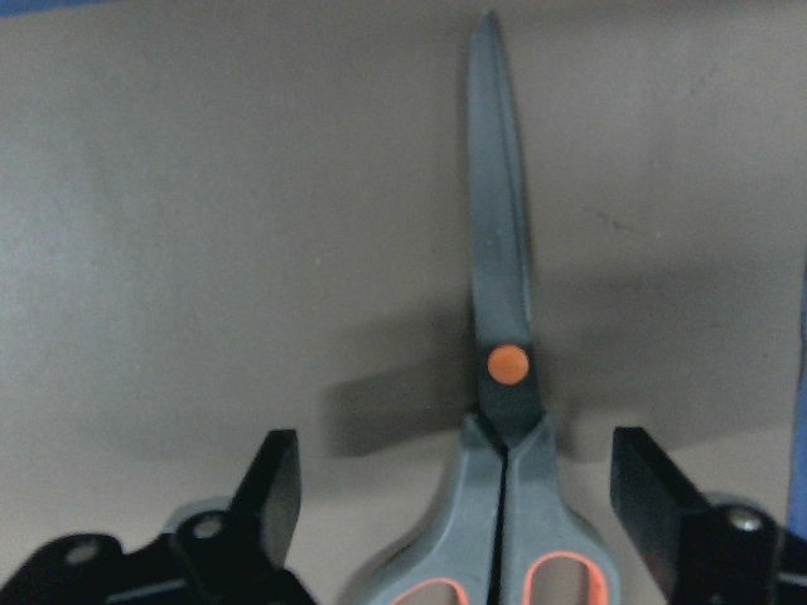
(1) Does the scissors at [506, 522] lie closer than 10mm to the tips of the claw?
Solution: no
